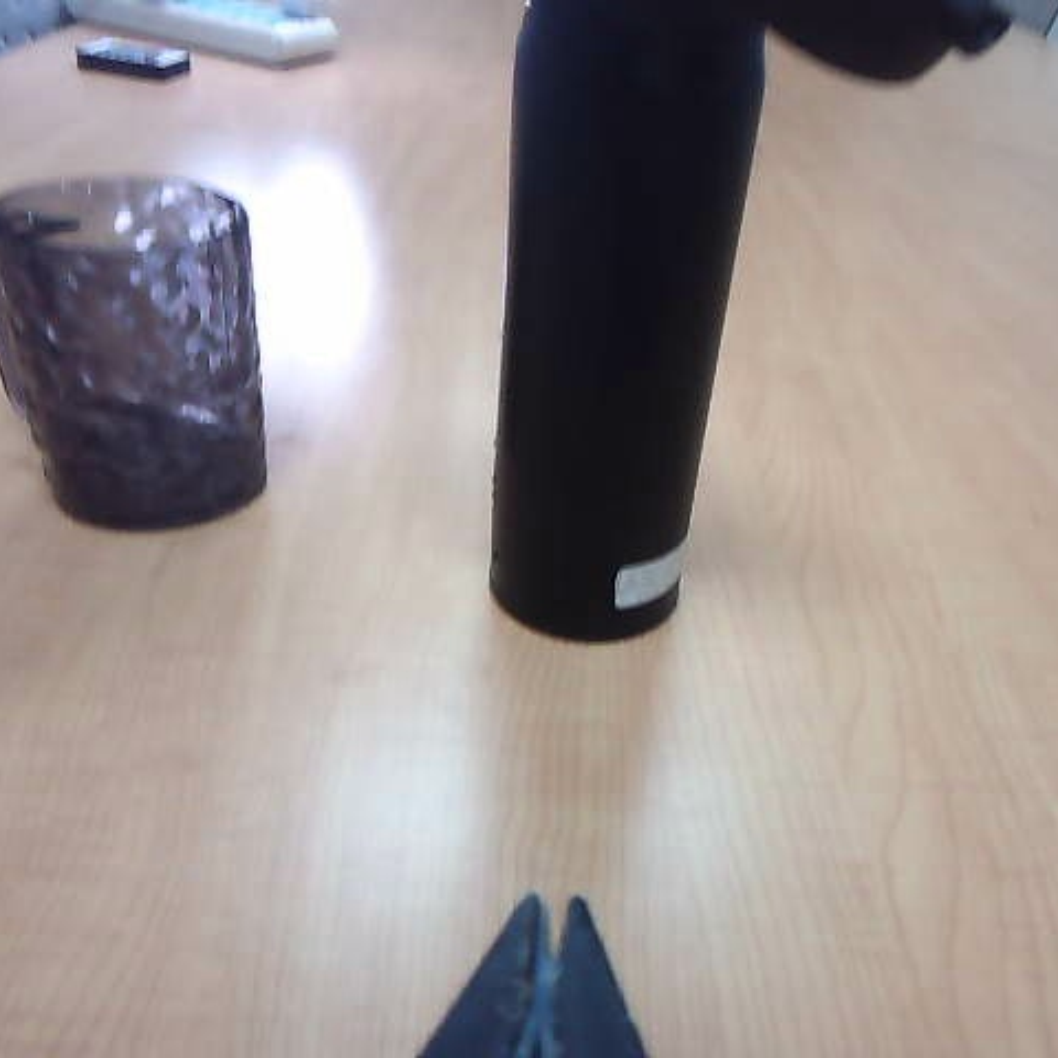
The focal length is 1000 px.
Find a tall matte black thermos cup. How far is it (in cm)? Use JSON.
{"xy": [624, 331], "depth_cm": 26.0}
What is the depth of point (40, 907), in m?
0.22
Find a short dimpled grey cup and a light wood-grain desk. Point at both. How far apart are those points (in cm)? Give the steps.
Short dimpled grey cup: pixel (135, 355), depth ≈ 30.6 cm
Light wood-grain desk: pixel (977, 664), depth ≈ 32.9 cm
Difference across the image ≈ 28.1 cm
Depth difference = 32.9 - 30.6 = 2.3 cm
Total distance = √(difference across the image² + depth difference²) = √(28.1² + 2.3²) = 28.2 cm
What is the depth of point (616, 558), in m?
0.30
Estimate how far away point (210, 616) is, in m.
0.31
